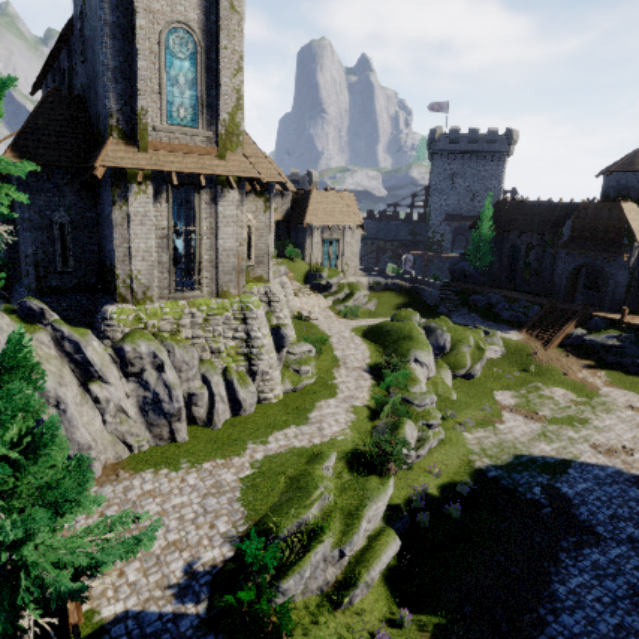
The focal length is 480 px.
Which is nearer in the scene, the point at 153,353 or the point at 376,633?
the point at 376,633

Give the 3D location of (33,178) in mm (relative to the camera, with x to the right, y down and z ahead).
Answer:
(-12030, -5907, 20189)

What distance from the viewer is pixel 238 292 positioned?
23369 millimetres

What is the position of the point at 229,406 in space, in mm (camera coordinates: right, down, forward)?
(-4148, 4025, 22123)

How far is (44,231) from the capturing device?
20.8 meters

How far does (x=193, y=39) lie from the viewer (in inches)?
778

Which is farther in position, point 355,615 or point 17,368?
point 355,615

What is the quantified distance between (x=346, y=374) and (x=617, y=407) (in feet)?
59.3

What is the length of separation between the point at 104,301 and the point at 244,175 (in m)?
8.38

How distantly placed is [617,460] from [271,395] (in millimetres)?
17765

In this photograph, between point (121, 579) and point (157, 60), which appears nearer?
point (121, 579)

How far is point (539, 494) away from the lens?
2115 cm

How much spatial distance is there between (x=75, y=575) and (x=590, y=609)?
15.4 m

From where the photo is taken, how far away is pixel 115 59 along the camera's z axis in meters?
18.5

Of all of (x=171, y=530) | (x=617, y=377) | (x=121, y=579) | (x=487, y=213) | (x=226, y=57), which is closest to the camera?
(x=121, y=579)

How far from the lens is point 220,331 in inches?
887

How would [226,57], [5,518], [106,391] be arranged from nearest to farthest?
1. [5,518]
2. [106,391]
3. [226,57]

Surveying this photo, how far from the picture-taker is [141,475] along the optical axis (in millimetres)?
17716

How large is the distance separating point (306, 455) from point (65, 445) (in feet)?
31.7

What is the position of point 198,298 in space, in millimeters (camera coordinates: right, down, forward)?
(-5643, -960, 22308)

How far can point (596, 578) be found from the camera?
54.7 ft

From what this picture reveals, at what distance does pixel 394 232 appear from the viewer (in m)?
73.0

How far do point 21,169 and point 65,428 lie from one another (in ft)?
28.9
